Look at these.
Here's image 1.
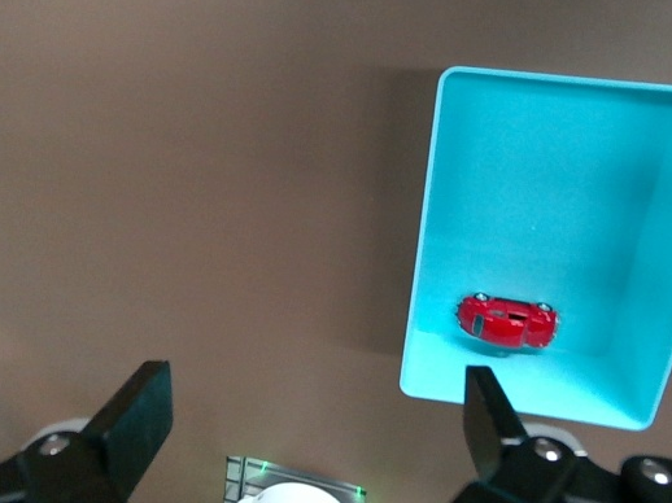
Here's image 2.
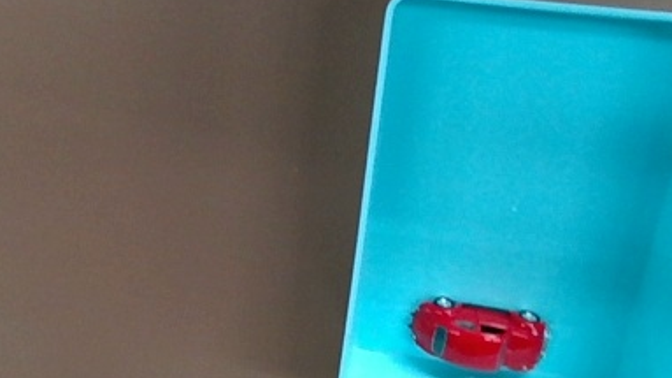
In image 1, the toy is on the right.
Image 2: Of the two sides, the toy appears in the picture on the right.
